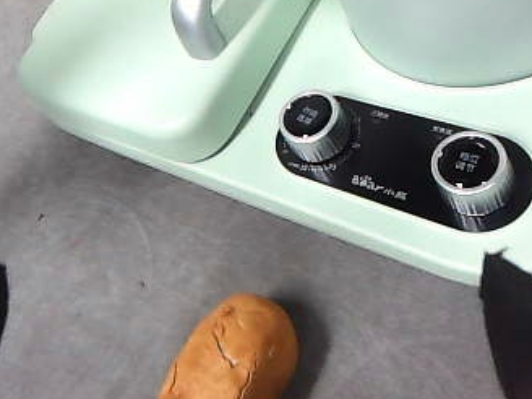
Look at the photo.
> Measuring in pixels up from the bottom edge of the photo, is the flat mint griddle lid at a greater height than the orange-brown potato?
yes
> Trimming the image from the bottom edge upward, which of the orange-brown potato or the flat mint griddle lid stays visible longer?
the flat mint griddle lid
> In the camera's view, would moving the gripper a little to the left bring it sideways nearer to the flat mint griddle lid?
yes
